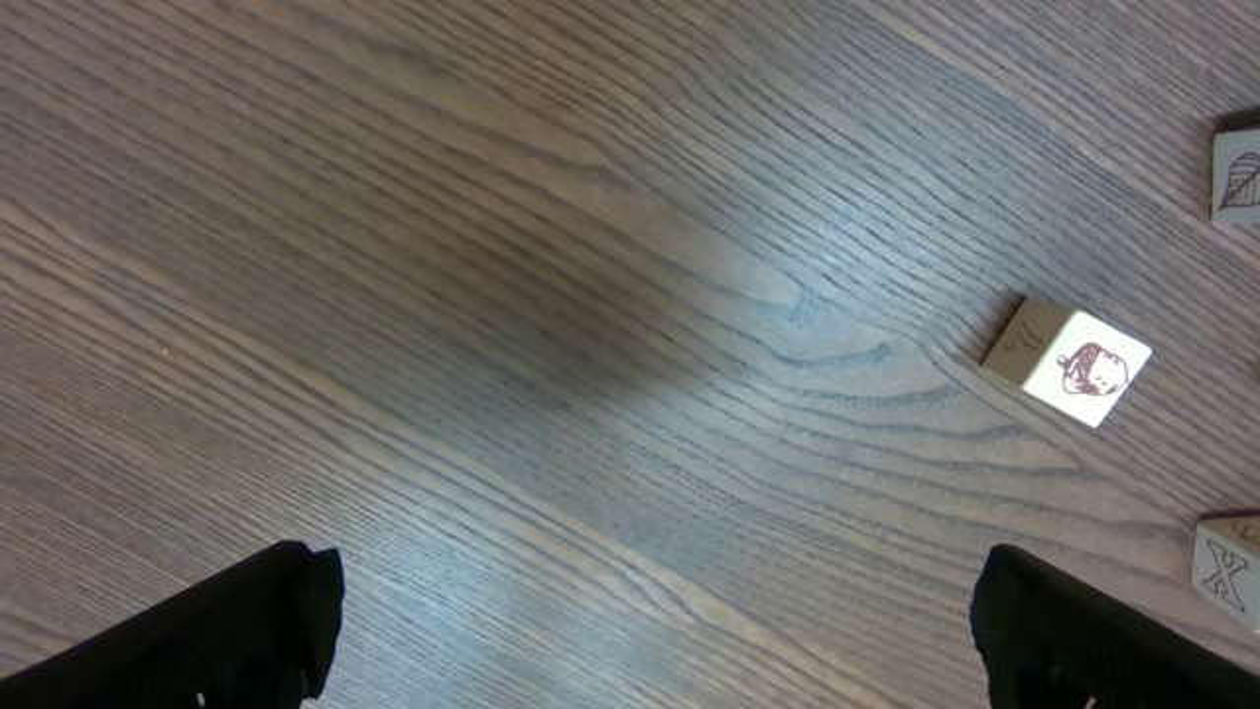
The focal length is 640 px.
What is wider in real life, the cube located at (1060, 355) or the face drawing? The cube
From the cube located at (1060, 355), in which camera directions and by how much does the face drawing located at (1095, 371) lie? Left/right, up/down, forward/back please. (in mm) Right: 12 mm, down: 5 mm, forward: 0 mm
